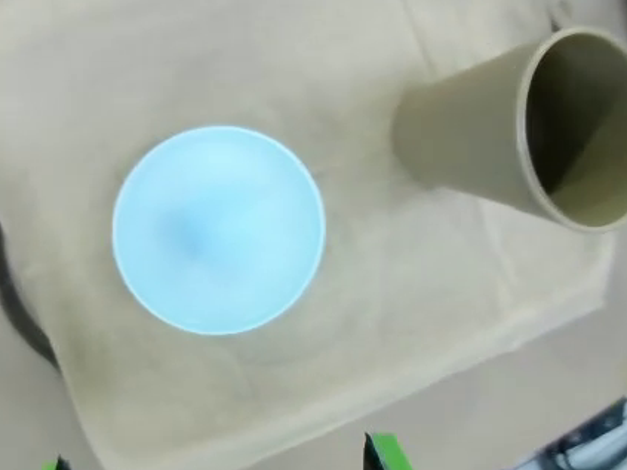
* **camera range to the tumbler at column 546, row 131:** 28.4 cm
* **the spot at pixel column 486, row 383 depth estimate:** 40.8 cm
* **depth reading for the spot at pixel column 316, row 104:** 33.7 cm
* **direct distance the tumbler at column 546, row 131–the blue bowl at column 218, row 230:** 19.7 cm
* **line length the spot at pixel column 486, row 383 to the spot at pixel column 352, row 233:** 17.4 cm
